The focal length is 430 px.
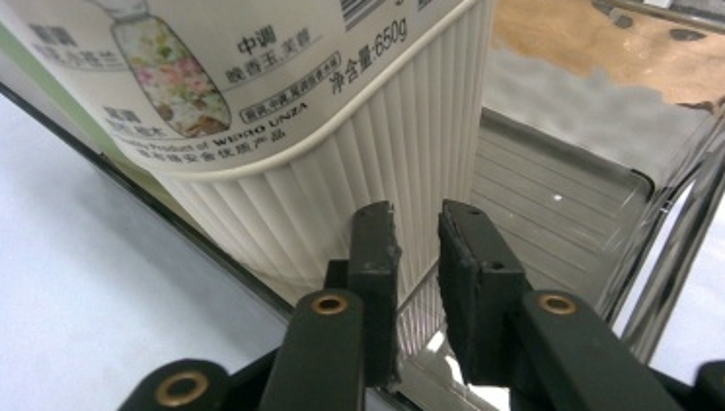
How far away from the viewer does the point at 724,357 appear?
14.8 cm

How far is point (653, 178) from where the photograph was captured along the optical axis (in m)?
0.185

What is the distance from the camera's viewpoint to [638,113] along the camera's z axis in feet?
0.563

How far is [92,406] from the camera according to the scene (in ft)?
0.571

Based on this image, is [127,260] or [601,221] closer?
[601,221]

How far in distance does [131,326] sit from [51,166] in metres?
0.125

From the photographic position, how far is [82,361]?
7.29 inches

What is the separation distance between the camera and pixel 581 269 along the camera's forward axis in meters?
0.172

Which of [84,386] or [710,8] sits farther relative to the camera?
[710,8]

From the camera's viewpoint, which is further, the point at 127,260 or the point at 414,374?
the point at 127,260

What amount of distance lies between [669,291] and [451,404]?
0.090 metres

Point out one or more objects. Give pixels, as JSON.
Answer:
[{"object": "cream bottle", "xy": [289, 125]}]

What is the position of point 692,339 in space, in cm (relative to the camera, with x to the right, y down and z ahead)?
(12.4, 5.0, 15.2)

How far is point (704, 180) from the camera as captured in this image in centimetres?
11.2

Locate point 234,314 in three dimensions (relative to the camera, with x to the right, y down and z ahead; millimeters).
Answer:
(-55, 48, 186)

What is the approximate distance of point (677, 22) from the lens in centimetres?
13.8

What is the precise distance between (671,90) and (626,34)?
28 millimetres

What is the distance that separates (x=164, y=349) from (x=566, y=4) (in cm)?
21.5
